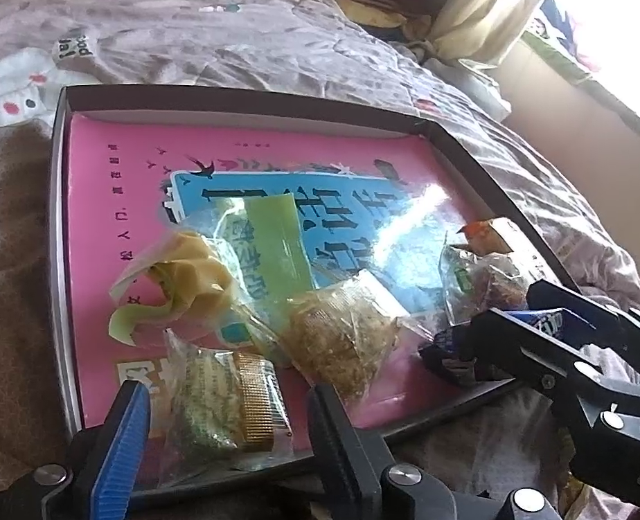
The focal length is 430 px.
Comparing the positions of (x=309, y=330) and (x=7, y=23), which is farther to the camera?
(x=7, y=23)

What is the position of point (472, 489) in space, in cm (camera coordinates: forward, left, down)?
(16.4, -7.4, 9.9)

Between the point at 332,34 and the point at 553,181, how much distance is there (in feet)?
1.494

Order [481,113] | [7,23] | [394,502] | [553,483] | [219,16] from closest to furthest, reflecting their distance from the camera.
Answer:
[394,502]
[553,483]
[7,23]
[219,16]
[481,113]

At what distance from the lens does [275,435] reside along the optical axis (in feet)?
0.395

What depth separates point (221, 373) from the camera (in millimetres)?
125

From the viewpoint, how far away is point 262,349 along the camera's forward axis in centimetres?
14.9

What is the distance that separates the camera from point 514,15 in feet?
4.611

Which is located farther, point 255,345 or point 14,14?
point 14,14

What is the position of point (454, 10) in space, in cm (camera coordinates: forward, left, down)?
(155.1, -62.4, -105.2)

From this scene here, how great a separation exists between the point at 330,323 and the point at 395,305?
0.115ft

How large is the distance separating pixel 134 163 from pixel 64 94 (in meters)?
0.063

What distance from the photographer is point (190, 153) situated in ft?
0.802

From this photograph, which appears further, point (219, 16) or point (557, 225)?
point (219, 16)

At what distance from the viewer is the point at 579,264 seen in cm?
36.8

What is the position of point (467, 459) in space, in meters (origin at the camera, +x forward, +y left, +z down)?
(0.171, -0.070, 0.087)

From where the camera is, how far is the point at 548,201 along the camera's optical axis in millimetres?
415

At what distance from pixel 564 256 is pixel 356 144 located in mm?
221

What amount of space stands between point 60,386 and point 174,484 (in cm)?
4.2

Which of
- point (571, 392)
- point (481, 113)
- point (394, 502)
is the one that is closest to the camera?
point (394, 502)

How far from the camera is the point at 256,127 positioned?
287 millimetres

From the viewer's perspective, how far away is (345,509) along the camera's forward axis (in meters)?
0.075

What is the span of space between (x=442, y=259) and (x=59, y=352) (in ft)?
0.708
